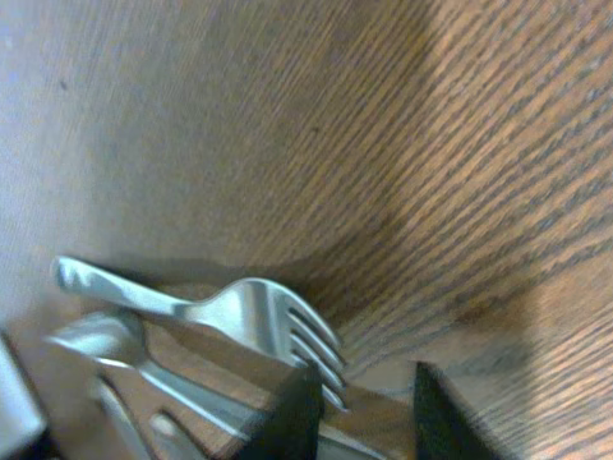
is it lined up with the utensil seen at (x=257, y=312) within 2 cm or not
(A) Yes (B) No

B

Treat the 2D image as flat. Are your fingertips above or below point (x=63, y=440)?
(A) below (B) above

B

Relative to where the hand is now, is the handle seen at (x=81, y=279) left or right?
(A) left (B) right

A

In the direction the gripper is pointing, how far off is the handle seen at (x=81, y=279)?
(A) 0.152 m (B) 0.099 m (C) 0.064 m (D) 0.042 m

B

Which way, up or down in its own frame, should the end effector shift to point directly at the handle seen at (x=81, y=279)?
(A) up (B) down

B

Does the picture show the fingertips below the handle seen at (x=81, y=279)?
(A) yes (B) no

A

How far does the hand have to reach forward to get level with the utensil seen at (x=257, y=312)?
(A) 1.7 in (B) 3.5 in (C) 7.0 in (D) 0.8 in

A

